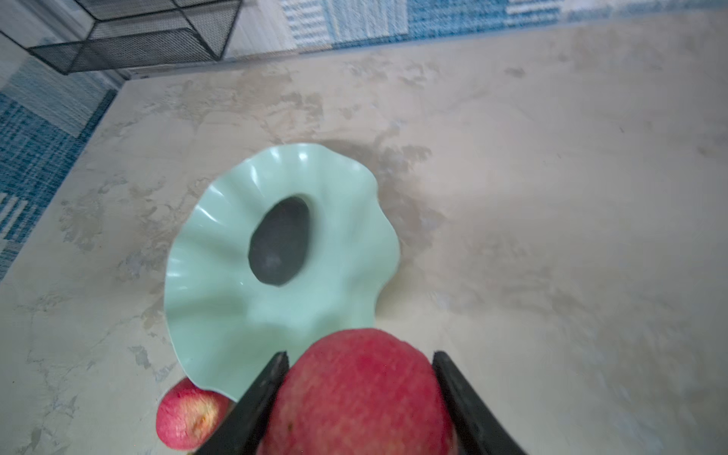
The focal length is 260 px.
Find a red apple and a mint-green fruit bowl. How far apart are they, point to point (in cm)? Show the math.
Red apple: at (360, 402), depth ≈ 7.0 cm
Mint-green fruit bowl: at (236, 319), depth ≈ 26.3 cm
Gap across the image ≈ 13.5 cm
Depth gap = 26.3 - 7.0 = 19.3 cm
Straight-line distance = √(gap across the image² + depth gap²) = √(13.5² + 19.3²) = 23.6 cm
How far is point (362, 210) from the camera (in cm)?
26.0
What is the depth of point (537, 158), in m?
0.28
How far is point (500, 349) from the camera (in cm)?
22.4
